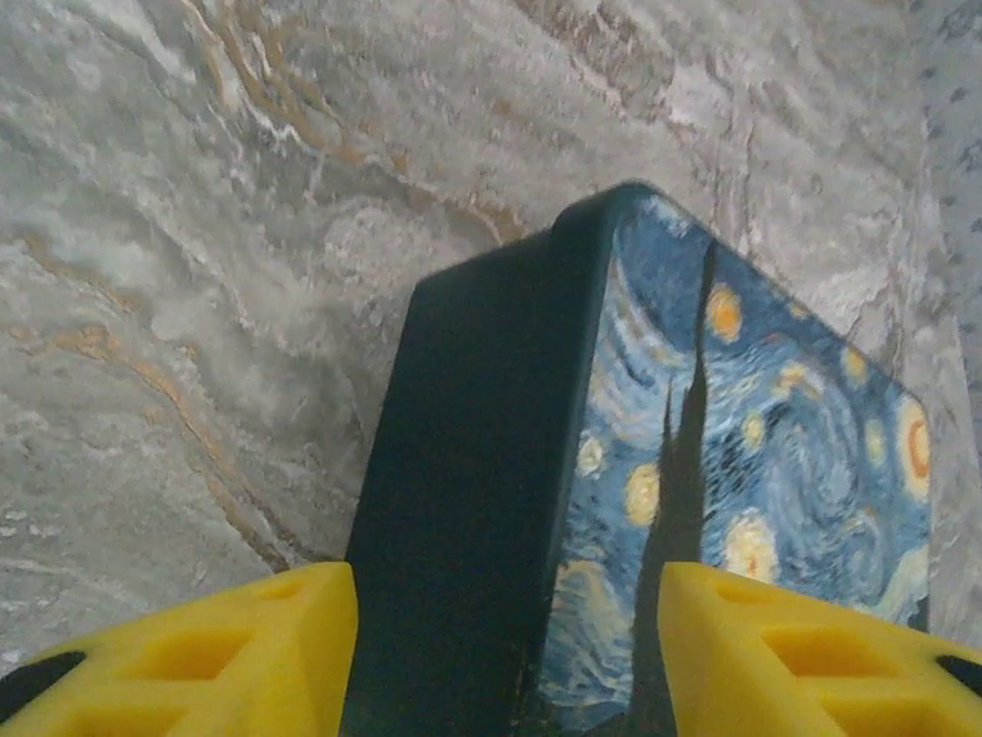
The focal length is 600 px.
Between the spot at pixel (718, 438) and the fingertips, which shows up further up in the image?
The spot at pixel (718, 438).
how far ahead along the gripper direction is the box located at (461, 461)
About 1.3in.
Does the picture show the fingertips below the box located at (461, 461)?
Yes.
